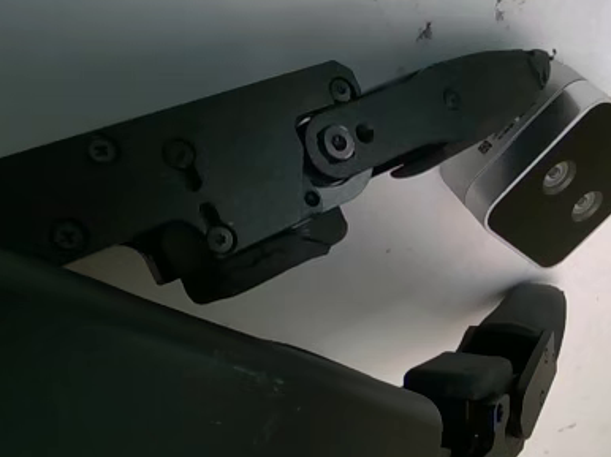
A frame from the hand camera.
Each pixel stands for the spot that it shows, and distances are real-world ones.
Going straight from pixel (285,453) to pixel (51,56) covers 3.2 inches.
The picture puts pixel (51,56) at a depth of 4.5 inches.
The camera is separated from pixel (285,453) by 2.7 inches.
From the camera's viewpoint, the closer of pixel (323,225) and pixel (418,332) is pixel (323,225).
